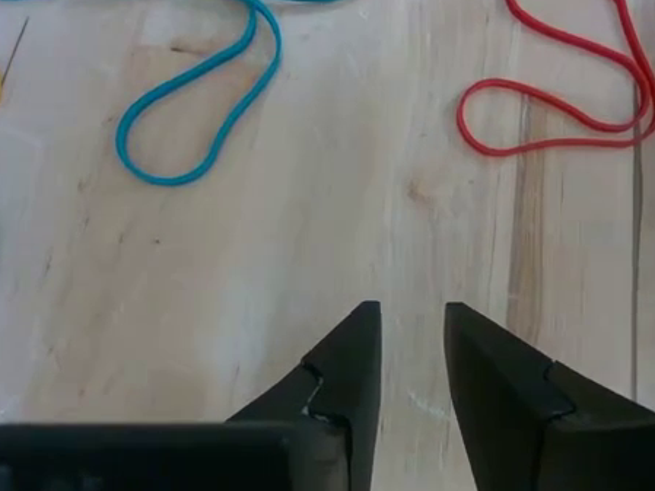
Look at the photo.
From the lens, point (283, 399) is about 6.2 centimeters away.
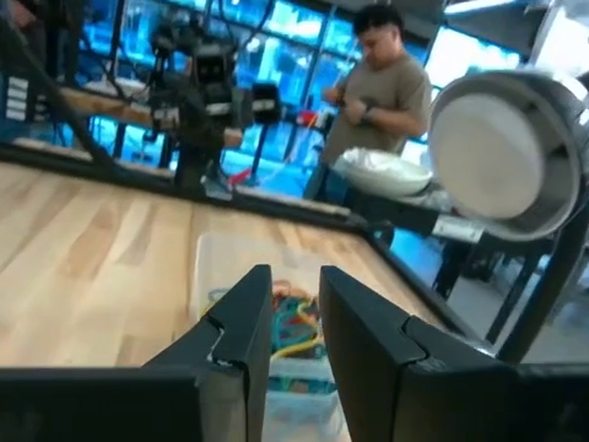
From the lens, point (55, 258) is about 42.7 centimeters away.
